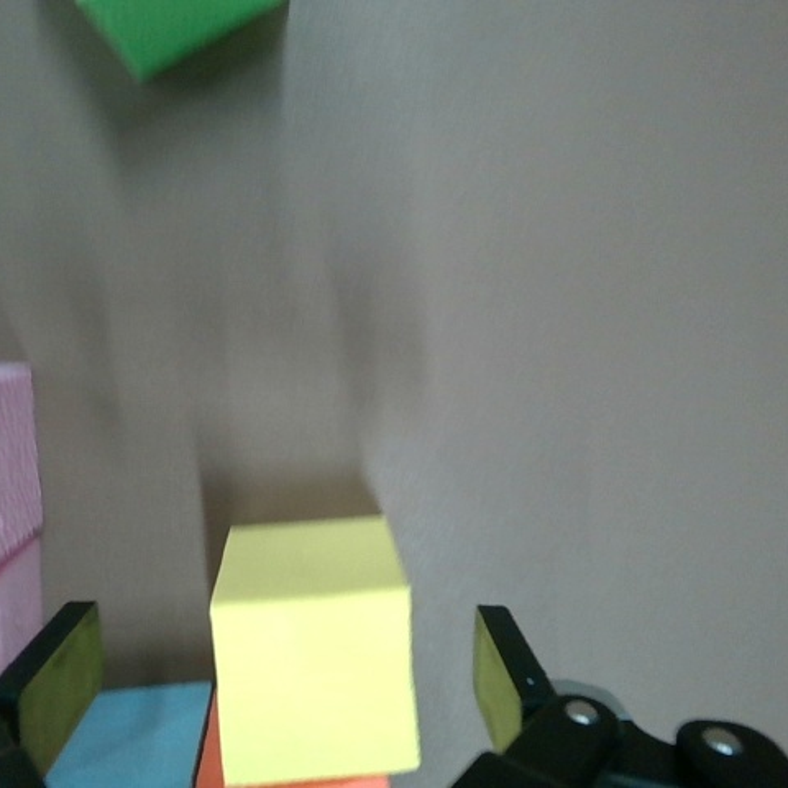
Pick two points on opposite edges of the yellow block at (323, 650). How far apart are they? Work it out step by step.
Actual span ≈ 5.1 cm
Edge pixels: (214, 650), (411, 650)
Span in the image = 411 − 214 = 197 px
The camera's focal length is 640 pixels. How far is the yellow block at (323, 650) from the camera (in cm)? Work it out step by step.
Distance = focal length × actual span / span in the image = 640 × 5.1 / 197 = 16.6 cm
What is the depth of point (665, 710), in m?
0.26
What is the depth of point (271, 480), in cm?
23.9
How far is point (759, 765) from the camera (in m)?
0.09
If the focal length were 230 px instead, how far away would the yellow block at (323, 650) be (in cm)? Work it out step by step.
Distance = focal length × actual span / span in the image = 230 × 5.1 / 197 = 6.0 cm
